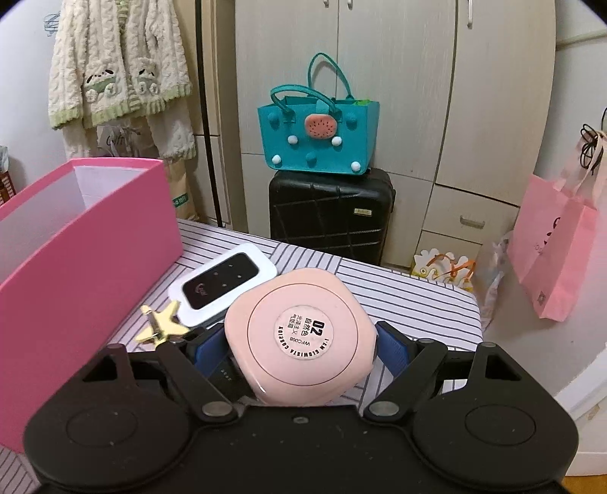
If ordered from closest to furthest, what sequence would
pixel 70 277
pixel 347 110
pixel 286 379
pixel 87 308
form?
pixel 286 379
pixel 70 277
pixel 87 308
pixel 347 110

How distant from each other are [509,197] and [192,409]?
1.06 m

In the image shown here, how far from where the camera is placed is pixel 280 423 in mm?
53

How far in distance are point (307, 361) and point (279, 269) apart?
0.564 ft

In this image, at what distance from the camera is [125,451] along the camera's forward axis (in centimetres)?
3.8

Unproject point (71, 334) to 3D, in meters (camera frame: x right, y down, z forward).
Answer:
(-0.180, 0.055, 0.164)

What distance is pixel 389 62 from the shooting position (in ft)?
2.12

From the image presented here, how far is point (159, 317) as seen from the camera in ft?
0.71

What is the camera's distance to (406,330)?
0.754 ft

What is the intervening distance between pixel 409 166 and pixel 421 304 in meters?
0.73

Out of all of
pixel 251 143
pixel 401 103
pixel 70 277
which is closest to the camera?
pixel 70 277

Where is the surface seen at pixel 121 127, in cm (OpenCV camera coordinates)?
(-93.3, -71.8, 113.9)

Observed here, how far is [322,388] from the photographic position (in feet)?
0.37

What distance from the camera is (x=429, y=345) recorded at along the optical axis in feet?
0.28

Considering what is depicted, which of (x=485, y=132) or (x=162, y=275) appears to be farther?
(x=485, y=132)

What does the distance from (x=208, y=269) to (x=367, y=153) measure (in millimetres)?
600

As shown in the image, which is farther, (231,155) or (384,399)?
(231,155)

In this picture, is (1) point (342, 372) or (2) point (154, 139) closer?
(1) point (342, 372)

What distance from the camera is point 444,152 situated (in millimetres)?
764

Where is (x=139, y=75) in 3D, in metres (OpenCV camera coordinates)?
(-0.583, -0.691, 0.740)

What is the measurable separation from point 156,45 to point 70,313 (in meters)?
1.10

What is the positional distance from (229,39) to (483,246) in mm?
1199

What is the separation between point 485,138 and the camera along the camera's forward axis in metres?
0.68
